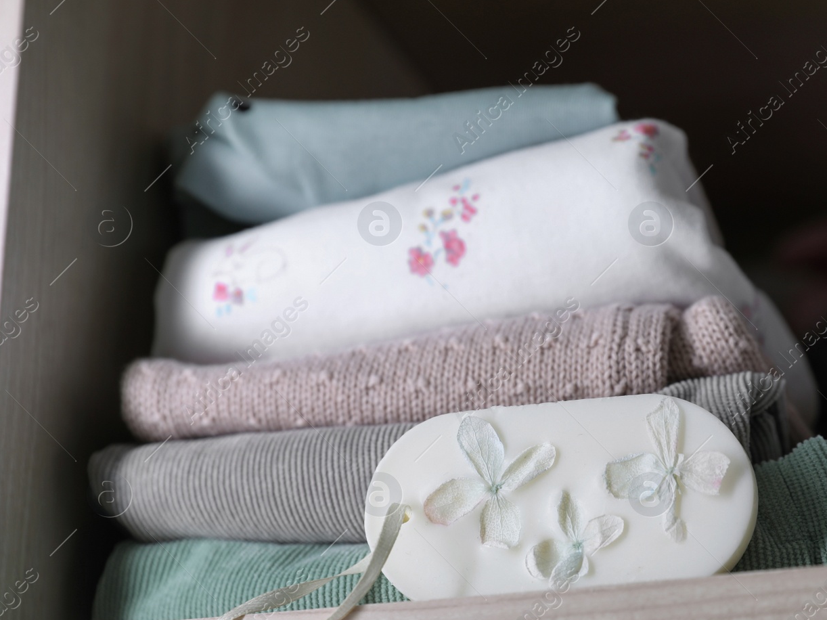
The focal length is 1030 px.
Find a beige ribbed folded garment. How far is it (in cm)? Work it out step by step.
Position in the image: (446, 373)
Opposite edges: (126, 408), (754, 339)
Apparent span = √((754 - 126)² + (408 - 339)²) = 632 px
True span ≈ 18.9 cm
Depth = focal length × true span / apparent span = 1030 × 18.9 / 632 = 30.8 cm
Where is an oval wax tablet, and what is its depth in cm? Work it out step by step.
Position in the image: (564, 496)
Opposite edges: (365, 512), (755, 482)
Apparent span = √((755 - 365)² + (512 - 482)²) = 391 px
True span ≈ 10.0 cm
Depth = focal length × true span / apparent span = 1030 × 10.0 / 391 = 26.3 cm
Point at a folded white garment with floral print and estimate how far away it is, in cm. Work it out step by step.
Position in the image: (468, 255)
Opposite edges: (160, 293), (712, 223)
Apparent span = √((712 - 160)² + (293 - 223)²) = 556 px
True span ≈ 18.3 cm
Depth = focal length × true span / apparent span = 1030 × 18.3 / 556 = 33.9 cm
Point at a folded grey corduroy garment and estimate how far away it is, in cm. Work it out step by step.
Position in the image: (331, 470)
Opposite edges: (99, 502), (781, 410)
Apparent span = √((781 - 99)² + (502 - 410)²) = 688 px
True span ≈ 20.4 cm
Depth = focal length × true span / apparent span = 1030 × 20.4 / 688 = 30.5 cm
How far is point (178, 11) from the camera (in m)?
0.425
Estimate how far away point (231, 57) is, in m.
0.461
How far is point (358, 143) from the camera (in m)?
0.371
